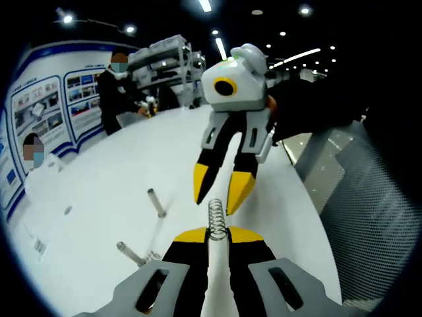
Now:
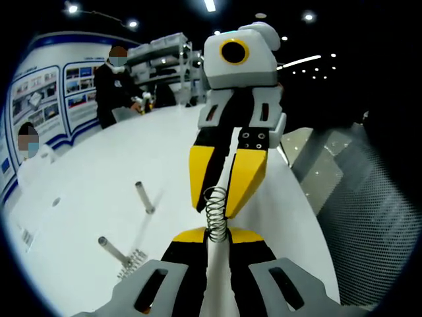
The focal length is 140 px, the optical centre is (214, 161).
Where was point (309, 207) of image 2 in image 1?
[311, 204]
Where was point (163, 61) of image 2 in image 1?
[164, 63]
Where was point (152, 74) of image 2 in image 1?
[154, 78]
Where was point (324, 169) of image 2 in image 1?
[329, 165]
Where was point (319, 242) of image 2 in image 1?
[321, 238]
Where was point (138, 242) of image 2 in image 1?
[153, 245]
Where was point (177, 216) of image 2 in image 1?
[187, 219]
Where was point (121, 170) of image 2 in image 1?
[131, 177]
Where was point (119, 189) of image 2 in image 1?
[130, 196]
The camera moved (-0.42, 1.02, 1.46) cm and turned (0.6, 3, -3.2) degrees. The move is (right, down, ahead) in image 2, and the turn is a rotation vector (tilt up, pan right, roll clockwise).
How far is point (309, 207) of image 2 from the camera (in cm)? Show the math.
Match in image 1: (311, 204)
Lens distortion: too large to triangulate
Depth ~ 19.1 cm
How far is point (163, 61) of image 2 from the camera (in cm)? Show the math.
Match in image 1: (164, 63)
Lens distortion: too large to triangulate
Depth ~ 281.4 cm
